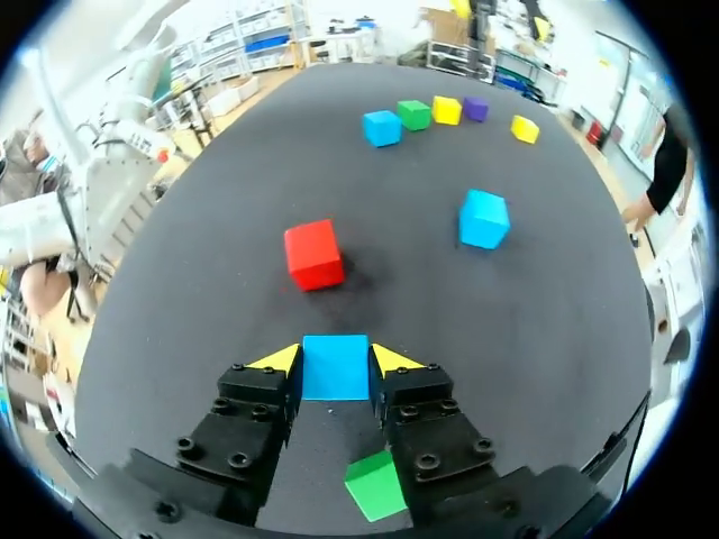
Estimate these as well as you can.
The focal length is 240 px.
[INFO] farther object (the blue cube located at (334,374) | the bench located at (540,337)): bench
[INFO] the red cube located at (312,254) z-depth (millimetres): 134
[INFO] which farther the spot at pixel (220,170) or the spot at pixel (165,327): spot at pixel (220,170)
[INFO] proximity winner the spot at pixel (412,217) vs the spot at pixel (367,172): spot at pixel (412,217)
[INFO] the spot at pixel (390,125) distance from viewpoint (millimetres): 216
[INFO] the spot at pixel (306,179) camera depth (millimetres): 214
[INFO] measured depth of the spot at pixel (411,394) (millimetres): 62
[INFO] dist the bench located at (540,337) to the red cube located at (312,254) (millimetres): 171
